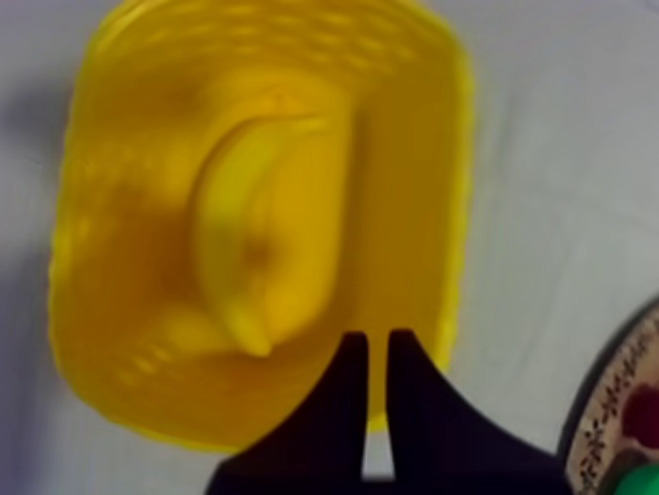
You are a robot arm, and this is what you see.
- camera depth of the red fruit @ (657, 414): 32.1 centimeters.
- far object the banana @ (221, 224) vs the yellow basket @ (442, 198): The banana.
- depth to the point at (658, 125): 37.3 centimeters.
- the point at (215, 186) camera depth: 32.9 centimeters.
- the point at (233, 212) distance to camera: 33.0 centimeters.
